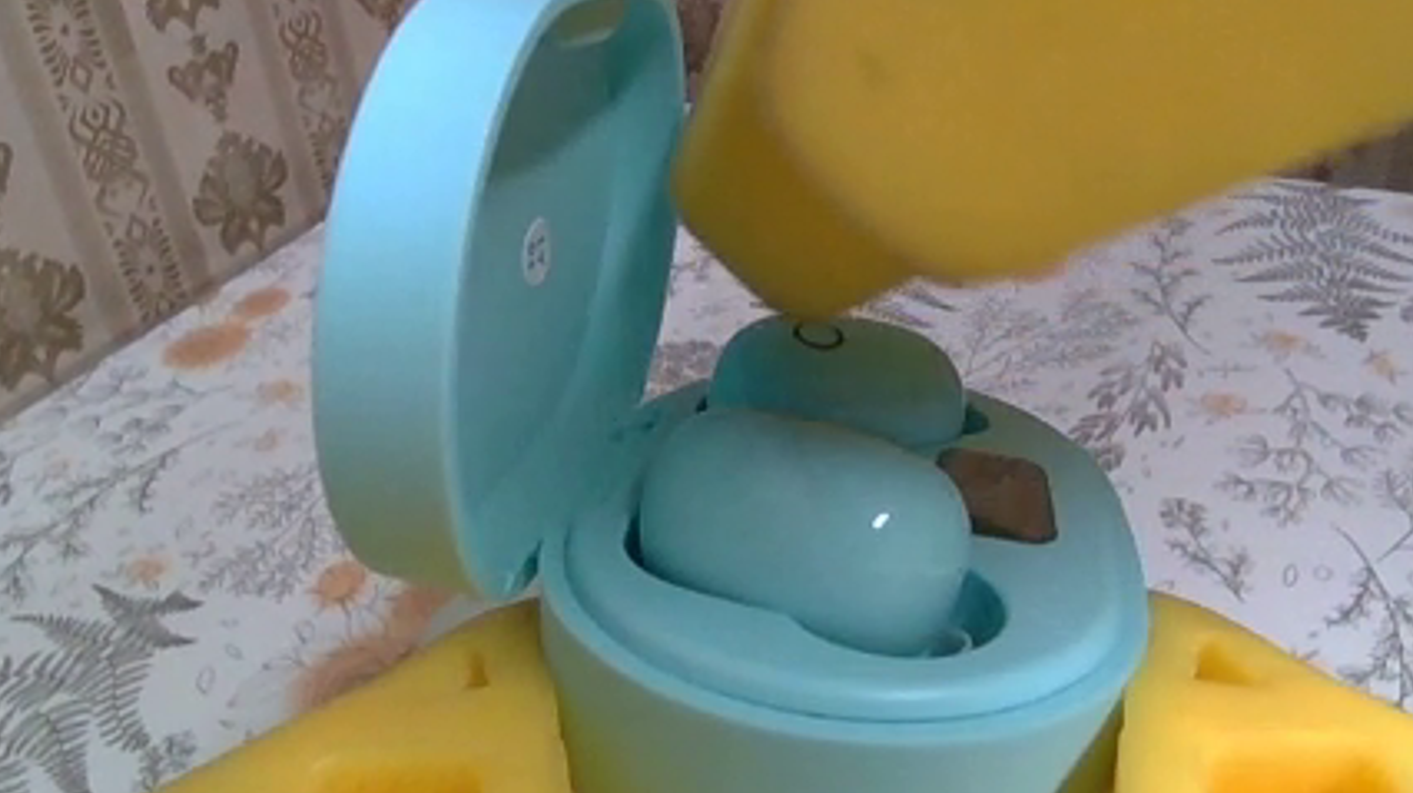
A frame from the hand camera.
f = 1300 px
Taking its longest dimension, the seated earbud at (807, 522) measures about 20 millimeters.
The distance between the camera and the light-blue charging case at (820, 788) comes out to 67 millimeters.
